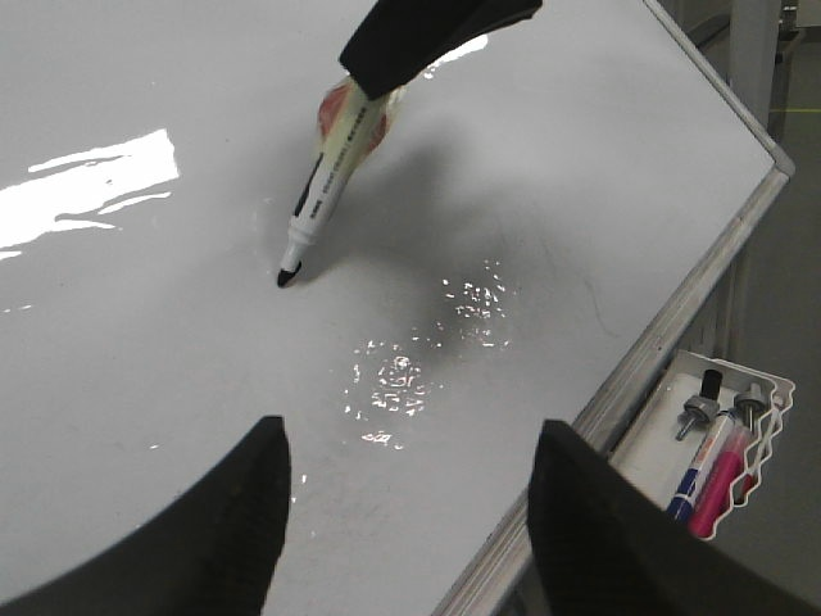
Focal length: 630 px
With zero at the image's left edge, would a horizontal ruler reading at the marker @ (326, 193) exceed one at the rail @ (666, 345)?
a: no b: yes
a
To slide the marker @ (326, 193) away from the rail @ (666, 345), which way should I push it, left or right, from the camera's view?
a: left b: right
a
